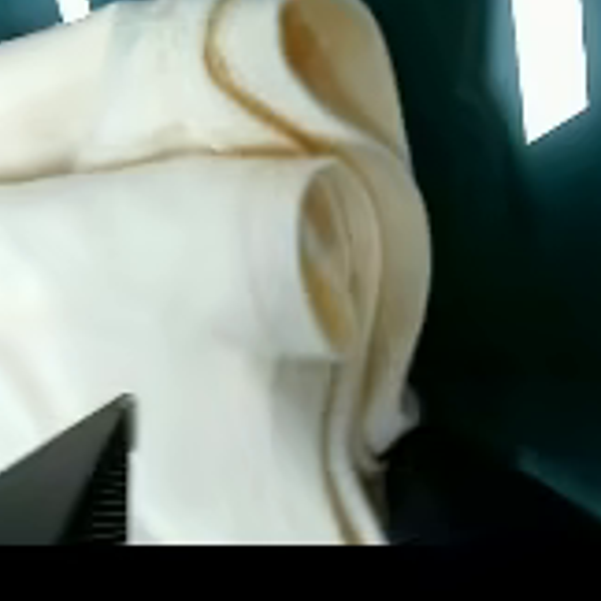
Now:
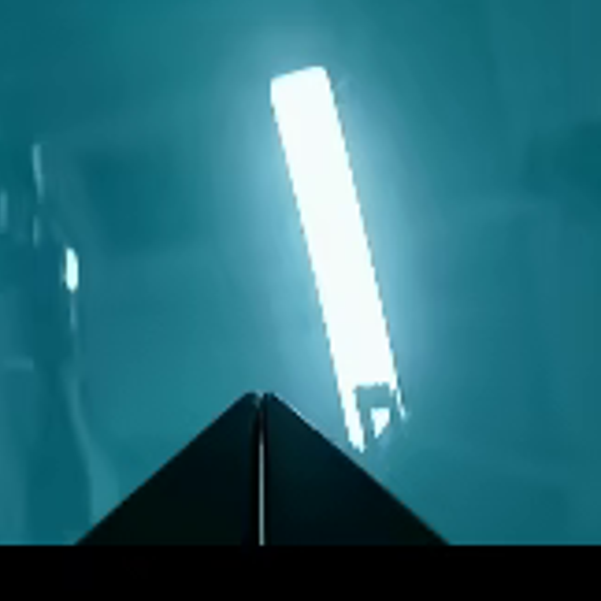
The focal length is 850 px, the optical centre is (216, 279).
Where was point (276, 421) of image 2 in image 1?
on the gripper
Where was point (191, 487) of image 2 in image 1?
on the gripper
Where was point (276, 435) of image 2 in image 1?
on the gripper
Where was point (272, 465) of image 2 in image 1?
on the gripper
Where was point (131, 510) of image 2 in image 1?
on the gripper
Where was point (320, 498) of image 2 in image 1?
on the gripper
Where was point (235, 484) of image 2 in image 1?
on the gripper
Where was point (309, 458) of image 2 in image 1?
on the gripper
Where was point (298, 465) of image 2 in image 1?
on the gripper
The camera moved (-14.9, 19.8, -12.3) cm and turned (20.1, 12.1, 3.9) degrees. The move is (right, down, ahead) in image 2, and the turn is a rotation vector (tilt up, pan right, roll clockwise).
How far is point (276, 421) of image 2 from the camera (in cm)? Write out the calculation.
In image 1: it moves with the camera, so can't triangulate
Depth by eye ≈ 17.8 cm
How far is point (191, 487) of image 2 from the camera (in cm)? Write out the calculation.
In image 1: it moves with the camera, so can't triangulate
Depth by eye ≈ 14.5 cm
